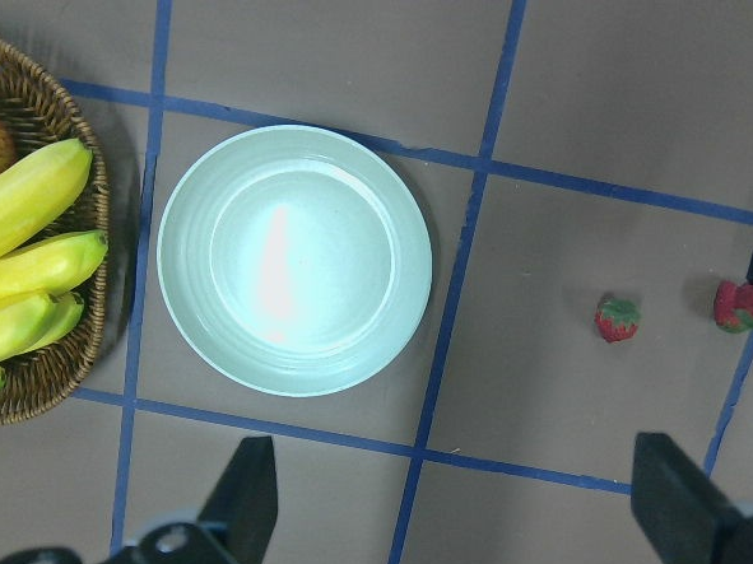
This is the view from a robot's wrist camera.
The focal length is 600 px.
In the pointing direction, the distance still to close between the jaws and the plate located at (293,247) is 11.4in.
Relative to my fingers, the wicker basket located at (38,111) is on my left.
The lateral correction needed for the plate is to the left.
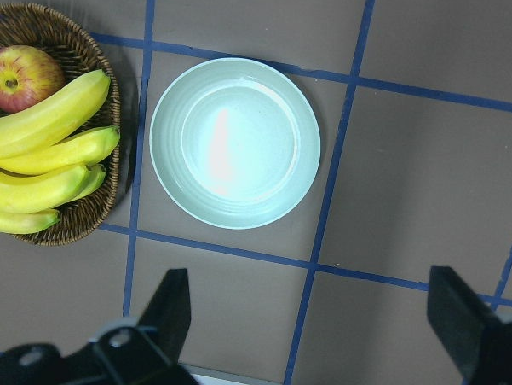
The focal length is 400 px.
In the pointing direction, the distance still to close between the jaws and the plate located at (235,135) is 12.6in.
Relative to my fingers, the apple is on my left.
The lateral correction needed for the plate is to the left.
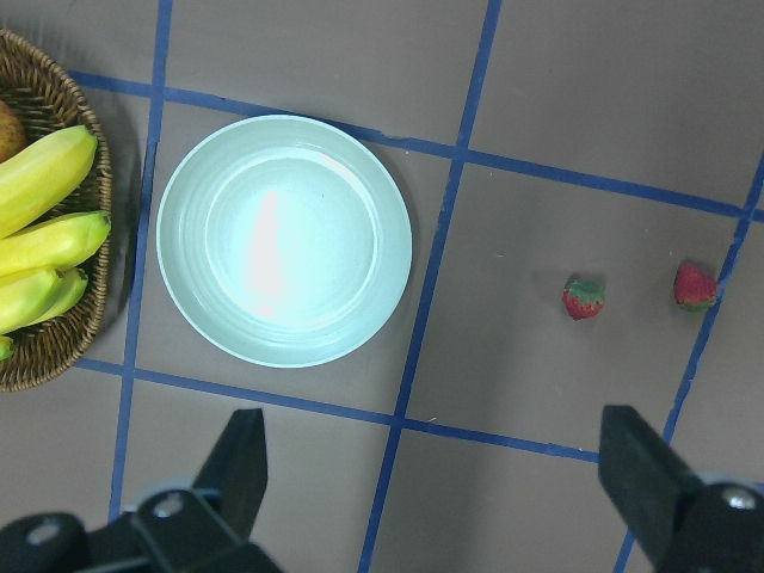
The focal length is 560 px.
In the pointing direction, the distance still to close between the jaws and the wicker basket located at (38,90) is 11.1in.
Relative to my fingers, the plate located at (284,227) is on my left.
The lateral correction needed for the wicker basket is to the left.
